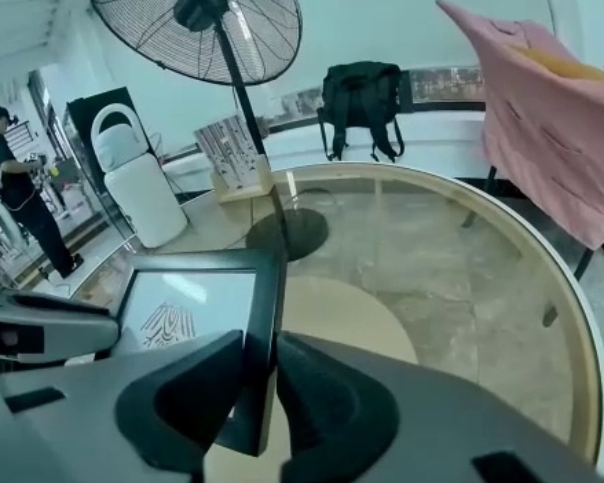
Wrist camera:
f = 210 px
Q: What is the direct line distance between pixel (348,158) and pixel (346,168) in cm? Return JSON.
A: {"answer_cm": 79.0}
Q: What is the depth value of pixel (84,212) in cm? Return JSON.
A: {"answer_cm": 192.6}
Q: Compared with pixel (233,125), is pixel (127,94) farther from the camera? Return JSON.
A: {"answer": true}
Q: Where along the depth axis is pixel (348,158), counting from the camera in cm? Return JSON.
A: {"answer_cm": 106.6}
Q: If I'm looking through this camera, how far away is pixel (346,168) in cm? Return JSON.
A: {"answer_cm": 35.9}
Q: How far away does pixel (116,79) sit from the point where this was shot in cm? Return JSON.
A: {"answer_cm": 131.2}
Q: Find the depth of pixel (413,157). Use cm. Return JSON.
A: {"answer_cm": 96.4}
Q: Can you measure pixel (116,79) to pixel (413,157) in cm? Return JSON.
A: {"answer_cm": 286.0}
